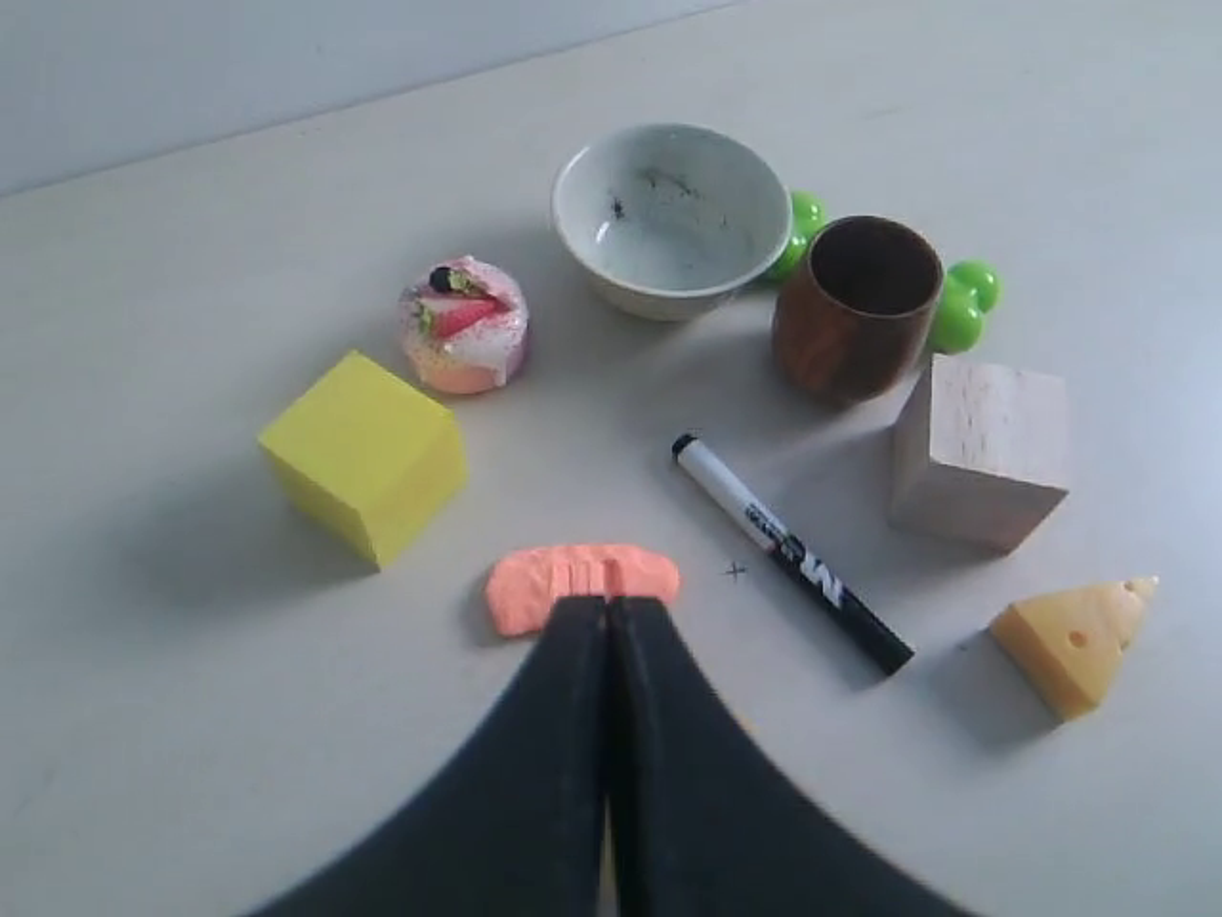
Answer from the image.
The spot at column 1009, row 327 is 0.0 in above the work surface.
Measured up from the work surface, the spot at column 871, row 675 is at 0.0 in.
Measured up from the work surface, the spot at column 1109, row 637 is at 1.3 in.
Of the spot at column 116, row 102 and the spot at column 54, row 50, the spot at column 54, row 50 is higher.
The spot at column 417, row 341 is 1.5 in above the work surface.
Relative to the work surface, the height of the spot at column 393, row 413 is 2.4 in.
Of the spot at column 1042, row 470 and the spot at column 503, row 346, the spot at column 1042, row 470 is higher.
